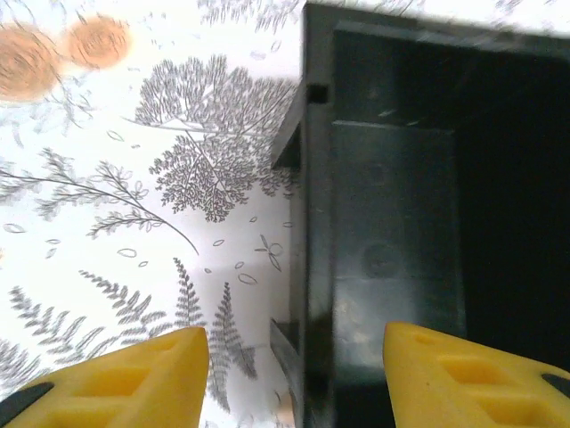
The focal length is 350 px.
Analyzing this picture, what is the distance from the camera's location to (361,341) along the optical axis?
0.183 metres

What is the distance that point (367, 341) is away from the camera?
0.184 m

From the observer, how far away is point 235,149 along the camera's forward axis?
0.607 feet

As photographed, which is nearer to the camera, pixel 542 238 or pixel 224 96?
pixel 542 238

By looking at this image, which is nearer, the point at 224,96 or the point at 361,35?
the point at 361,35

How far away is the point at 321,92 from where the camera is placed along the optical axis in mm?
114

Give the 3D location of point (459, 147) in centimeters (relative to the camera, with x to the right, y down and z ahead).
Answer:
(9.9, -3.9, 20.0)

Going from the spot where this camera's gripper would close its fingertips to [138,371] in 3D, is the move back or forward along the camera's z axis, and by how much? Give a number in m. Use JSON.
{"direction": "back", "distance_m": 0.021}

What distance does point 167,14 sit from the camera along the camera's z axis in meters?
0.188

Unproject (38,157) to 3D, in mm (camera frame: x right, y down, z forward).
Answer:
(-121, -28, 167)

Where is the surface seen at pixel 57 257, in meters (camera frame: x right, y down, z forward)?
(-0.109, 0.020, 0.163)

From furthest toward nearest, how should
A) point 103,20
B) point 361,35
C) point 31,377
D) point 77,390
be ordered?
point 103,20
point 31,377
point 361,35
point 77,390

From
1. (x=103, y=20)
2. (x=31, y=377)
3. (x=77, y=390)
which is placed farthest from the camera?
(x=103, y=20)

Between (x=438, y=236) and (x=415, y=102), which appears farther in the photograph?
(x=438, y=236)

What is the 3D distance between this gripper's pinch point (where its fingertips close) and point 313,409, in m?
0.025

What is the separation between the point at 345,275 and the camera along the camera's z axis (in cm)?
18.5

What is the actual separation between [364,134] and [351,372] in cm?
12.8

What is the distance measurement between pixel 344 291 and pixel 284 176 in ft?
0.227

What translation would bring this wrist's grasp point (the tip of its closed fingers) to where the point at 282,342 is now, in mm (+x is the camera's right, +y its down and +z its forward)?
(-4, 19, 51)

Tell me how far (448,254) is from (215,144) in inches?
5.66

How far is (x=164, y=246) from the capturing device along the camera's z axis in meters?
0.172

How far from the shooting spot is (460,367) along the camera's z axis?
0.237ft

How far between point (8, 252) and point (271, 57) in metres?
0.165

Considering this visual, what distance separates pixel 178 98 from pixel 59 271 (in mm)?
103

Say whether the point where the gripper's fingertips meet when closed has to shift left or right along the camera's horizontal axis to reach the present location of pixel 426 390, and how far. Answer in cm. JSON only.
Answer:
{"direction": "right", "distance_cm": 2.4}

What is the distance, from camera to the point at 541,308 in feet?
0.508

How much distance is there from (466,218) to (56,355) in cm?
21.9
